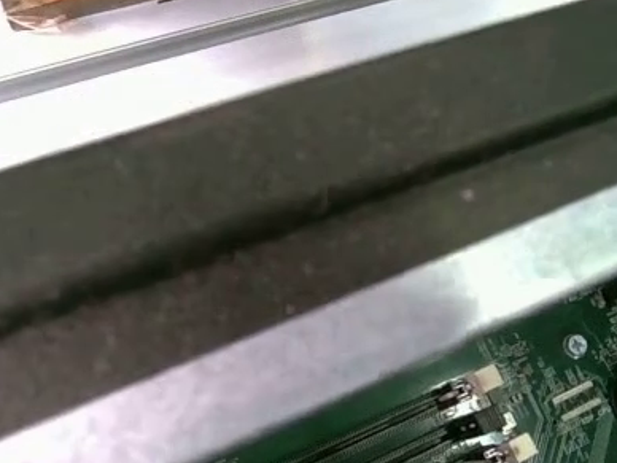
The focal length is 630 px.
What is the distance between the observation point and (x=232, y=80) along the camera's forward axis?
24.2cm

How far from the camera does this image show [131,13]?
0.246 m

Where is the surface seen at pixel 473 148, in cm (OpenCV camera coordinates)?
(1.0, -0.5, 3.9)

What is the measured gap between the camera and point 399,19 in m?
0.260

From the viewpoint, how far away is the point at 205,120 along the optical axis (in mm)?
37

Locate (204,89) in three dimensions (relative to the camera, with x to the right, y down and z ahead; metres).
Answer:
(-0.038, -0.051, 0.239)

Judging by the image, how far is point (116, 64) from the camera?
0.238 metres

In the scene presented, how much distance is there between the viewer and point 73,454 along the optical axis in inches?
1.24

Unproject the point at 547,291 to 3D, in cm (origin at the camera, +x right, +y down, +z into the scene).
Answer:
(1.5, 0.4, 3.7)

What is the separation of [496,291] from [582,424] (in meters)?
0.173

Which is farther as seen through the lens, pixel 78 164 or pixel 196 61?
pixel 196 61

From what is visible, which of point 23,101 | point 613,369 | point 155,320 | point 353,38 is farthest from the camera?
point 353,38

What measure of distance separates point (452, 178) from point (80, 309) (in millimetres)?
23

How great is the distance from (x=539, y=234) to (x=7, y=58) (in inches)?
9.30

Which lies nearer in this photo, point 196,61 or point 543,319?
point 543,319

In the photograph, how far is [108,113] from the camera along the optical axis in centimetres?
23.0

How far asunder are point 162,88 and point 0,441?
0.218 m

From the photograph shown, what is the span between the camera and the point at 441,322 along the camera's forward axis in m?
0.036

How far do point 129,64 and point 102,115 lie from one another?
23 mm

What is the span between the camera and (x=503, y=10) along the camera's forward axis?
266 millimetres

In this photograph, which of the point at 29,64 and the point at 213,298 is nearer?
the point at 213,298

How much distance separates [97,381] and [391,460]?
0.506 ft

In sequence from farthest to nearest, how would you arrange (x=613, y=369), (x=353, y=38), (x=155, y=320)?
(x=353, y=38) > (x=613, y=369) > (x=155, y=320)
